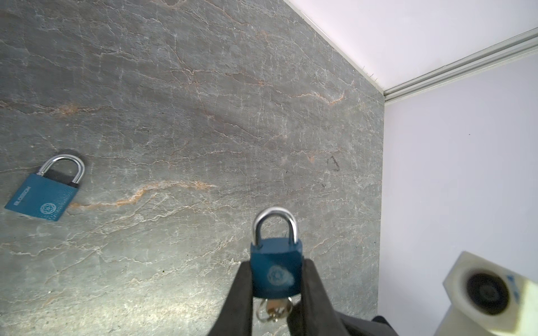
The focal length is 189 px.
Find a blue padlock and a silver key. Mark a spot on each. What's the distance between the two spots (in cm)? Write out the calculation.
Blue padlock: pixel (276, 253), depth ≈ 8.4 cm
Silver key: pixel (272, 309), depth ≈ 6.5 cm
Gap in the image plane ≈ 1.0 cm
Depth gap = 8.4 − 6.5 = 1.9 cm
Straight-line distance = √(gap in the image plane² + depth gap²) = √(1.0² + 1.9²) = 2.1 cm
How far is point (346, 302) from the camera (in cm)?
44.0
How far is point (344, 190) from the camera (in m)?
0.477
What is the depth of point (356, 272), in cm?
47.2
